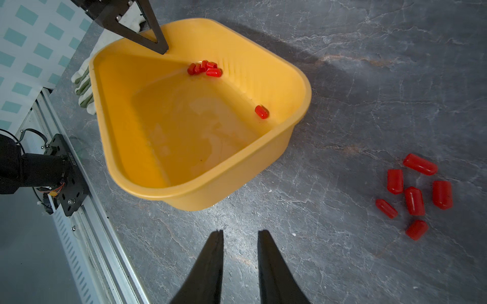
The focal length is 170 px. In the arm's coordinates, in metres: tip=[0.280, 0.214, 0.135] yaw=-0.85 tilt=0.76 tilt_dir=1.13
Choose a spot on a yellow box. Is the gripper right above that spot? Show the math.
Yellow box: pixel (188, 141)
Spot straight below the gripper: (276, 213)
Error right in the picture ≈ -0.102 m
Error up in the picture ≈ 0.083 m
Picture right, in the arm's axes = (cos(yaw), sin(yaw)) = (cos(-0.85), sin(-0.85)) = (0.660, -0.751)
Picture up, in the arm's axes = (-sin(yaw), cos(yaw)) = (0.751, 0.660)
Move = error right · picture right + error up · picture up = -0.102 · (0.660, -0.751) + 0.083 · (0.751, 0.660) = (-0.005, 0.131) m
Goal = tip + move = (0.280, 0.214) + (-0.005, 0.131) = (0.275, 0.345) m
Distance to move = √((-0.005)² + 0.131²) = 0.131 m
Lined up (within 0.02 m)? 0.131 ≥ 0.02, so no
